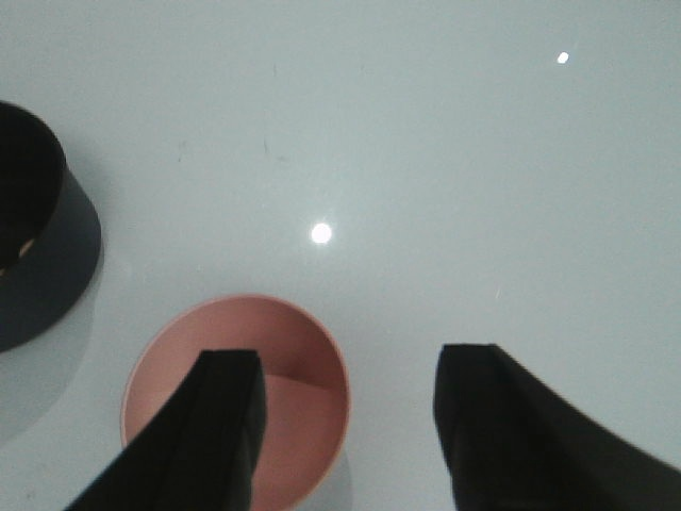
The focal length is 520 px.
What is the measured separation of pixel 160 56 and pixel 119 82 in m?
0.049

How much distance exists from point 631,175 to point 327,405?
34.1 cm

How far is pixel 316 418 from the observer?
34.8 cm

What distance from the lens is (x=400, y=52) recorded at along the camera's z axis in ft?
1.784

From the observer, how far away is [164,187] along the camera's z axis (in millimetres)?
457

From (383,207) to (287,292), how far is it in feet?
0.371

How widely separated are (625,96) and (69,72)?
548mm

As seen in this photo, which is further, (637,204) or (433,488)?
(637,204)

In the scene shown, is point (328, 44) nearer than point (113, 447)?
No

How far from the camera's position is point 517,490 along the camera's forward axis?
7.2cm

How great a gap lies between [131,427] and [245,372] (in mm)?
248

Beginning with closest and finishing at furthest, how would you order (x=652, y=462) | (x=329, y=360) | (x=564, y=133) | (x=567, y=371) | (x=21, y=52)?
(x=652, y=462), (x=329, y=360), (x=567, y=371), (x=564, y=133), (x=21, y=52)

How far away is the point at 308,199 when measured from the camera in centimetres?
45.4

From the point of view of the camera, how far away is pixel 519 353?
39.1 cm

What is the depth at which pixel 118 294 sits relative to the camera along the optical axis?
40.7 cm

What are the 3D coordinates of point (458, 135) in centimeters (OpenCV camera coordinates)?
(11.3, -10.1, 49.2)

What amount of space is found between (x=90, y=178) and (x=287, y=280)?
201mm

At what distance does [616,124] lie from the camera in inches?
19.72

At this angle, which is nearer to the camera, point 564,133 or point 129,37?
point 564,133

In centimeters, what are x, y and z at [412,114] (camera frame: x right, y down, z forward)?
(7.2, -12.4, 50.4)

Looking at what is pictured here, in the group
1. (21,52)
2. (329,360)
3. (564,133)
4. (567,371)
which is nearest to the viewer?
(329,360)

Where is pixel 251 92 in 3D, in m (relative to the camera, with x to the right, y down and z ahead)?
(-0.084, -0.148, 0.516)

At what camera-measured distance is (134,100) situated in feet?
1.667
